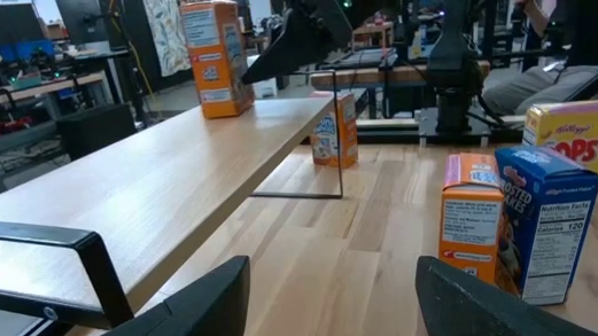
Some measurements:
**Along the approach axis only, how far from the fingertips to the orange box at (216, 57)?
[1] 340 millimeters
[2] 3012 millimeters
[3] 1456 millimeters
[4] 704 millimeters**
1

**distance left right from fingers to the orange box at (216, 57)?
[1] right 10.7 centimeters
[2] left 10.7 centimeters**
2

